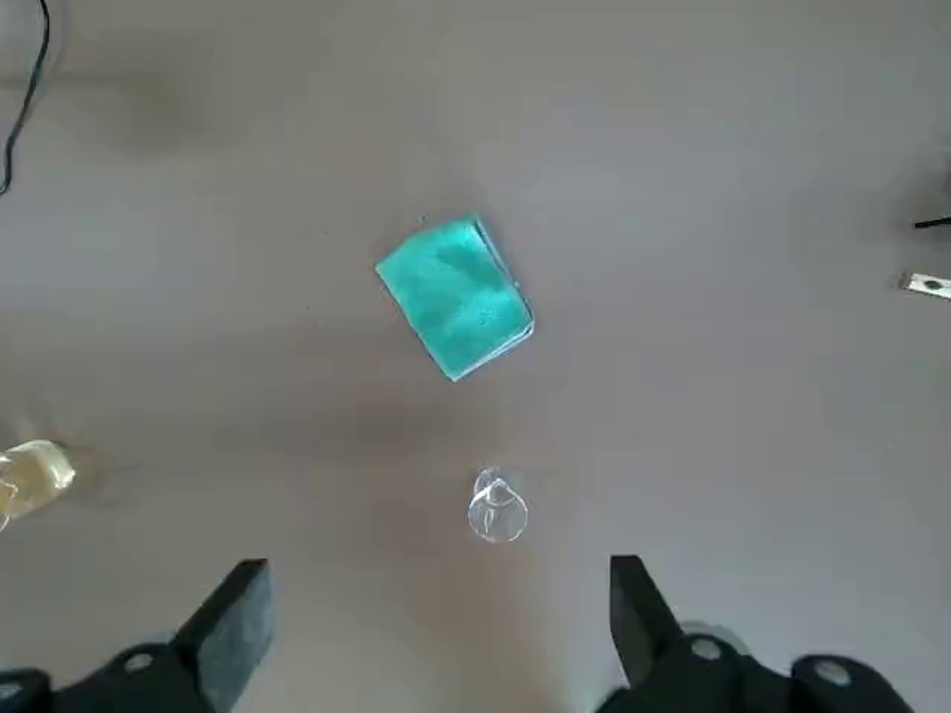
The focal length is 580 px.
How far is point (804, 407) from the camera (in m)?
0.618
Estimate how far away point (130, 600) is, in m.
0.684
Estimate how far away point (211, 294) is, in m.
0.616
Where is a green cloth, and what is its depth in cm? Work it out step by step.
Location: (453, 288)
Endpoints: (420, 232), (497, 356)
Span in pixels = sqrt((497 - 420)^2 + (356 - 232)^2) = 146 px
Actual span: about 14.9 cm
Depth = focal length * actual span / span in pixels = 580 * 14.9 / 146 = 59.2 cm
